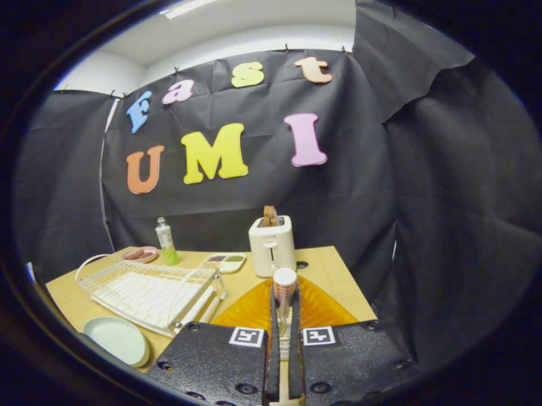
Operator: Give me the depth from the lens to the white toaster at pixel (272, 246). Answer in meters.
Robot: 0.476 meters
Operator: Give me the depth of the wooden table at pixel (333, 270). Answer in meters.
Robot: 0.504 meters
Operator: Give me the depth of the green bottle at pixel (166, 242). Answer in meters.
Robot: 0.630 meters
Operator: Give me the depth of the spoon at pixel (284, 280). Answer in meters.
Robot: 0.099 meters
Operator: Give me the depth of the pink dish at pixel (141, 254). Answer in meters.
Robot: 0.695 meters
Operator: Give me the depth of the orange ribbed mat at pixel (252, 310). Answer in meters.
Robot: 0.088 meters
